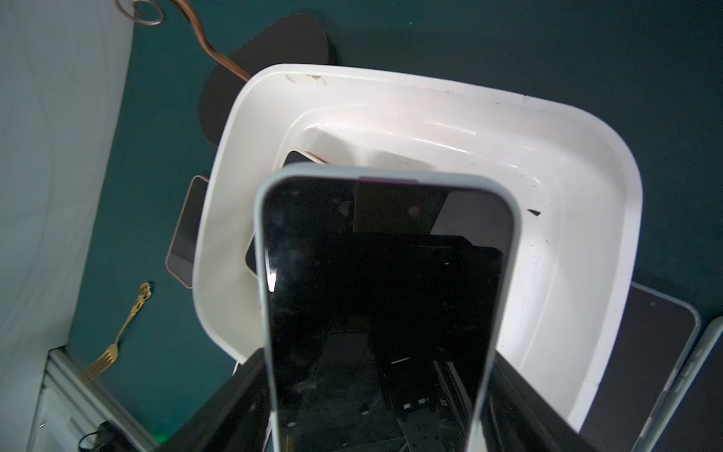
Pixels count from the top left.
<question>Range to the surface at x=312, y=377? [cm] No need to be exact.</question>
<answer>I'd estimate 8 cm.</answer>
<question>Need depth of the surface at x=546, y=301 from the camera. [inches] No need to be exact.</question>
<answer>Roughly 9 in.</answer>
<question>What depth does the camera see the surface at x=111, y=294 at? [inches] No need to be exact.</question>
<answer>Roughly 18 in.</answer>
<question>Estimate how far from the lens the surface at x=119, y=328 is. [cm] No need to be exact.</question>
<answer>The depth is 45 cm.</answer>
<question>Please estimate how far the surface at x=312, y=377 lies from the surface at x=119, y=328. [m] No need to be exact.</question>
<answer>About 0.57 m.</answer>
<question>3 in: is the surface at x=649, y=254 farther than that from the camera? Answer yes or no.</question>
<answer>yes</answer>
